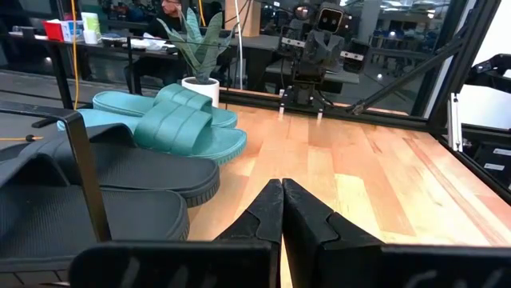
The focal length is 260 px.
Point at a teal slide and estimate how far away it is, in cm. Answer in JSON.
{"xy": [172, 130], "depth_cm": 33.2}
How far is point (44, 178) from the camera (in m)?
0.234
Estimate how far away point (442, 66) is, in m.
0.664
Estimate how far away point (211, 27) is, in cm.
56.7
